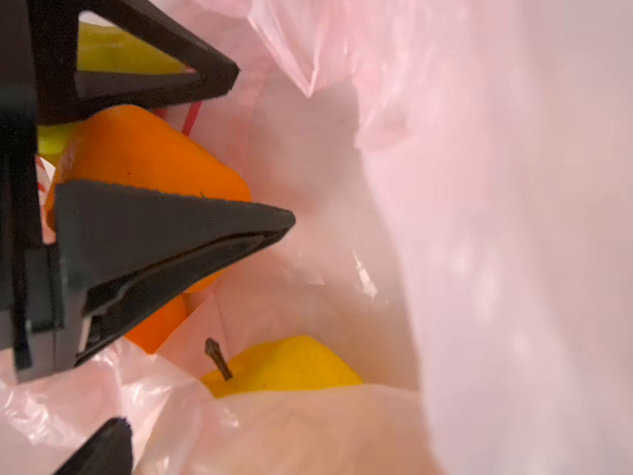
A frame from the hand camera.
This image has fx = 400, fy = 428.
- Estimate the camera's range to the spot at [92, 195]. Tell me briefly.
- Maybe 3.1 inches.
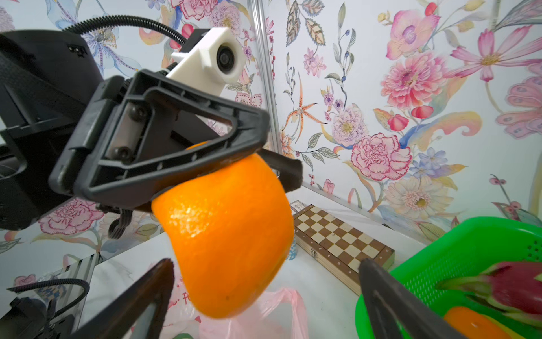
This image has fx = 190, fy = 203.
- Estimate the camera's range to the spot at [154, 93]. Tell me briefly.
- Maybe 3.7 inches.
